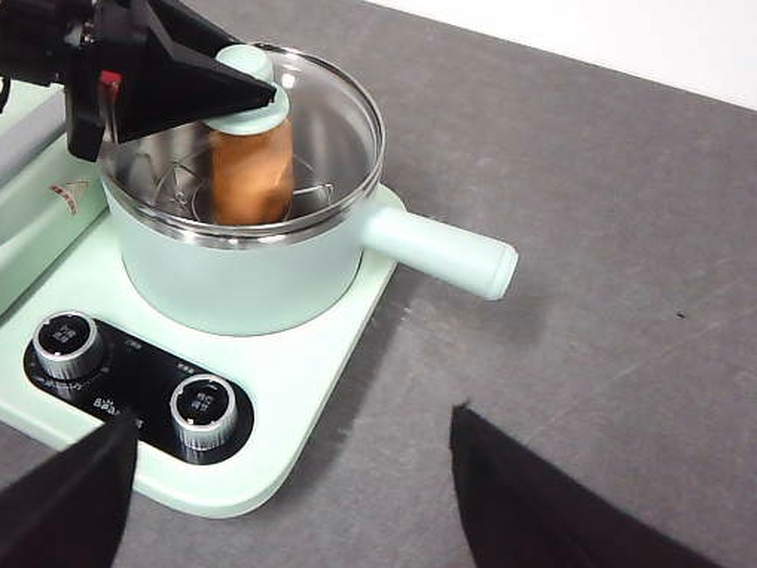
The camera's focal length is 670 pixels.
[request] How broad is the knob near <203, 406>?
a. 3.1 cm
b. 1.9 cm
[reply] a. 3.1 cm
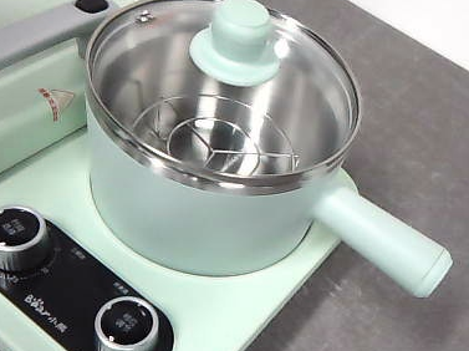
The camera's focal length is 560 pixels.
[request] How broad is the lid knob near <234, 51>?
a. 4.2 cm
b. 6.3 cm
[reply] a. 4.2 cm
